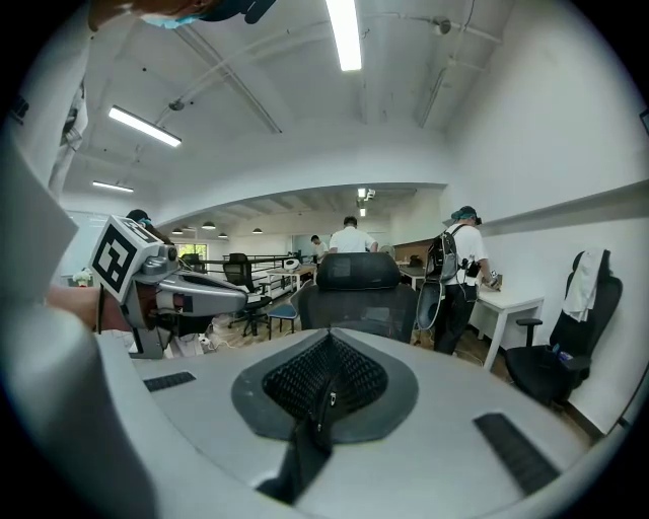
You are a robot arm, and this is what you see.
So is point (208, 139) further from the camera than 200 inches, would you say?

no

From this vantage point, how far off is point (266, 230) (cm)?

about 512.3 centimeters

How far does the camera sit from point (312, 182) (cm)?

about 225.0 centimeters

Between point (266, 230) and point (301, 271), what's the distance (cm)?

about 272.1 centimeters

